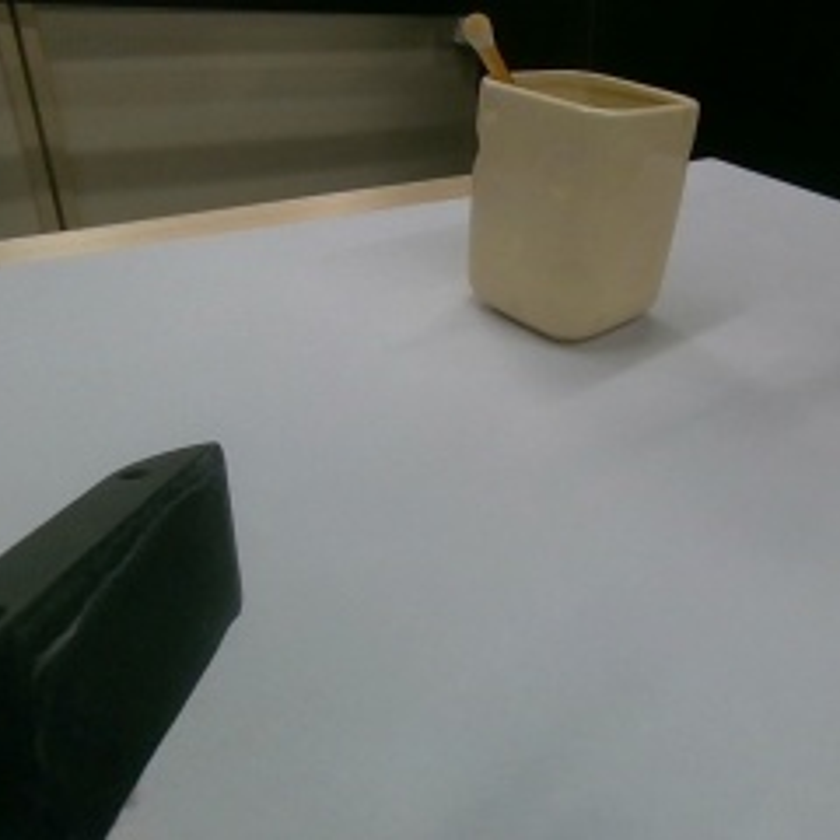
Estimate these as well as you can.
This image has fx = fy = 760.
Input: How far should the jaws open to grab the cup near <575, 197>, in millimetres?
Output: About 100 millimetres.
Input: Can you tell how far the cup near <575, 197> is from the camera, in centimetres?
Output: It's 32.8 centimetres away.
